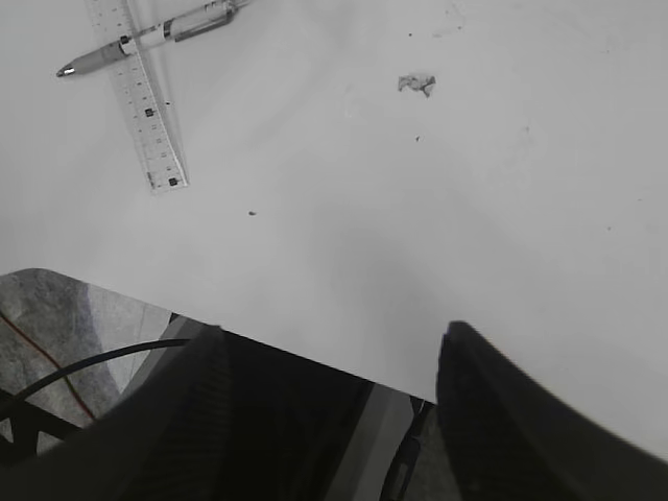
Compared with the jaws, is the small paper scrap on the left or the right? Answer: right
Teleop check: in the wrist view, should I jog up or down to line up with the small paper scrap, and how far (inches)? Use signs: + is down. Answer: -0.9
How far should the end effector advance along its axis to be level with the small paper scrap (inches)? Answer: 9.5
